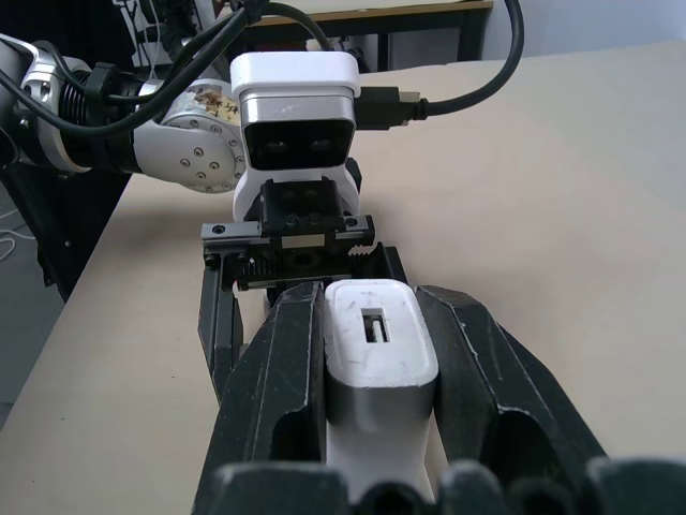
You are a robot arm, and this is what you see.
[request] Give the depth of the spot at pixel <93, 118> relative to the camera. [cm]
[reply] That's 23.7 centimetres.
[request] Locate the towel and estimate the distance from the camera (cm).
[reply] I'd need a view that shows the towel, and this one doesn't.
[request] Tell me the distance from the viewpoint to the spot at pixel <403, 363>. [cm]
[reply] Around 8.0 centimetres.
[request] quick q: the white charger under 12 centimetres from the cam? Answer yes or no.
[reply] yes
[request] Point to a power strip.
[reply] I can't tell, because I don't see any power strip.
